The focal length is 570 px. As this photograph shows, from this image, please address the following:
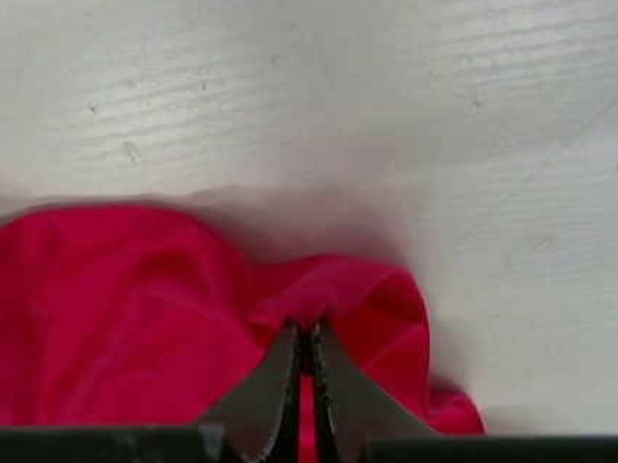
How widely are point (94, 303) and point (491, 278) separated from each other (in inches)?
5.58

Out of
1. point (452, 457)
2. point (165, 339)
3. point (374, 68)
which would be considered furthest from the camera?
point (165, 339)

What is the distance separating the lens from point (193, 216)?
0.19 m

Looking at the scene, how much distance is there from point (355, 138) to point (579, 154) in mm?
65

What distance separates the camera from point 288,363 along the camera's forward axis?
0.11 meters

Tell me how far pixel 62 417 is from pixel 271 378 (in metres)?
0.17

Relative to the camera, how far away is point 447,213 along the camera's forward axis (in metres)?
0.18

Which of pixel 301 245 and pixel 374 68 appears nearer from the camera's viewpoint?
pixel 374 68

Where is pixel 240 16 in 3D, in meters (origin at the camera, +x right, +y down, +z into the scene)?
(-0.018, -0.056, 0.150)

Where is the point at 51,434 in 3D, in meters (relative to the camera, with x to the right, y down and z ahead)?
(-0.016, 0.012, 0.034)

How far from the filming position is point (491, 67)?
0.496ft

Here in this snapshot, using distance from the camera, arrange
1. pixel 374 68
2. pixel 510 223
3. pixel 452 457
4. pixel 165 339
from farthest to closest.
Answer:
pixel 165 339
pixel 510 223
pixel 374 68
pixel 452 457

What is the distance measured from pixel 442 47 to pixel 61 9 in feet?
0.33

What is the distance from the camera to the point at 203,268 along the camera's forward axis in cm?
19.1

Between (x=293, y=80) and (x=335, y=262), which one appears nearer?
(x=293, y=80)

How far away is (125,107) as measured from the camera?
0.553ft

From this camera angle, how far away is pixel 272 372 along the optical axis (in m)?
0.11

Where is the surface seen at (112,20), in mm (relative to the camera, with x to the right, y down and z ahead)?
(-53, -56, 153)

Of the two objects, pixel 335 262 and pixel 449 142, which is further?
pixel 335 262

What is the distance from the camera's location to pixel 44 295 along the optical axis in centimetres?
20.9

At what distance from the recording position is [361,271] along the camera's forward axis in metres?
0.18

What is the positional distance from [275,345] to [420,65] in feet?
0.27

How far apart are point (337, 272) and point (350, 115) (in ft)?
0.17
